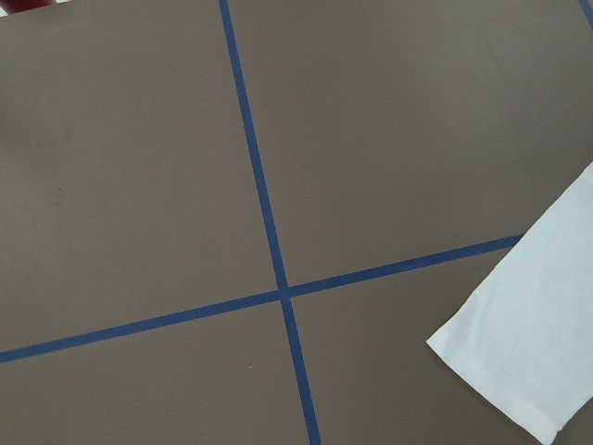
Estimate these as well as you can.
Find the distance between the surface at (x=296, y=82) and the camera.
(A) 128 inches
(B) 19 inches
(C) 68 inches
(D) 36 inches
B
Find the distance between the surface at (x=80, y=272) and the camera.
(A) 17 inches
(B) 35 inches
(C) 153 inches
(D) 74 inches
A
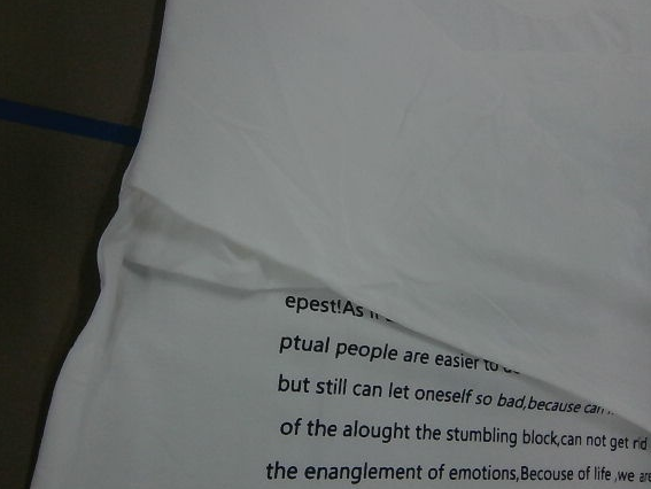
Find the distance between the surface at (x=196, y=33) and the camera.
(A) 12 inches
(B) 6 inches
A
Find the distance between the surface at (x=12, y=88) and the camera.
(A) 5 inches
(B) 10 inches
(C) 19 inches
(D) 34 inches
B
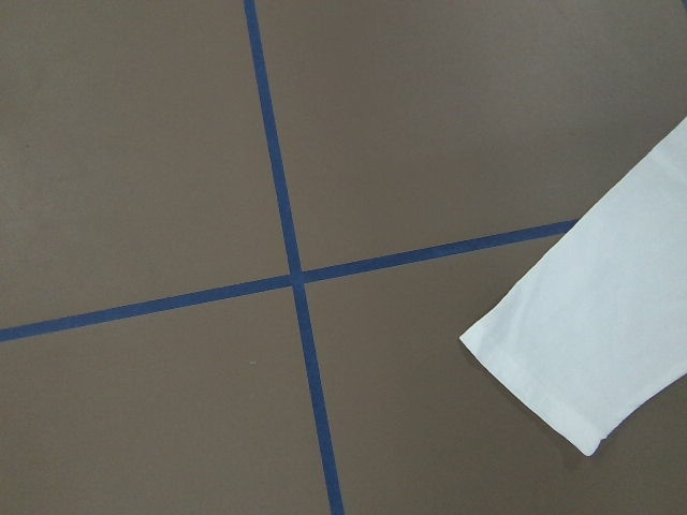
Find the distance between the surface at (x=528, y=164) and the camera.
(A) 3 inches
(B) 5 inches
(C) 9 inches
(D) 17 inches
D
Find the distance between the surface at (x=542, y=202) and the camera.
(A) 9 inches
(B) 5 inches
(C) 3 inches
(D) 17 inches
D
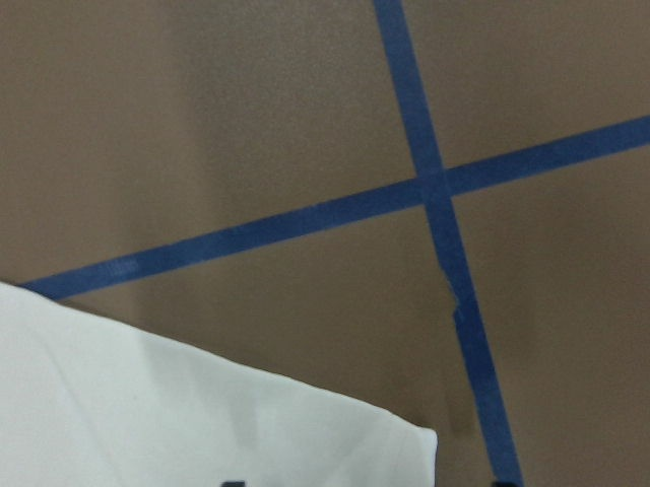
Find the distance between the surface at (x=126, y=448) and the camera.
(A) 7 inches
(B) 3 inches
A
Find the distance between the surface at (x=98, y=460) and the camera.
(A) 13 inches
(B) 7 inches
B
